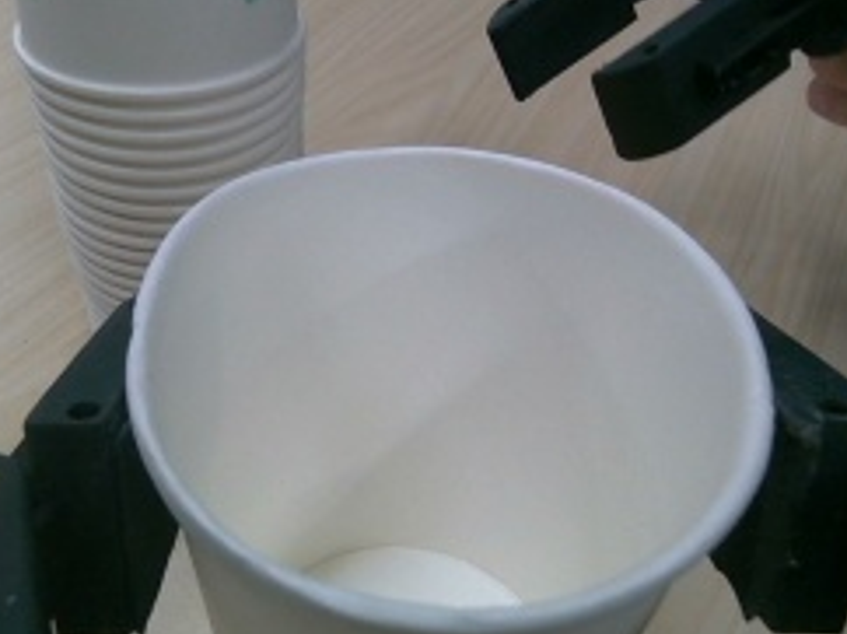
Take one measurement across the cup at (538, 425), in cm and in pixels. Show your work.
True size ≈ 5.6 cm
Endpoints: (131, 425), (771, 425)
Apparent size = 771 - 131 = 640 px
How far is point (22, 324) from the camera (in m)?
0.251
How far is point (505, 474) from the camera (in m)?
0.113
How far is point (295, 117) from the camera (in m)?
0.203
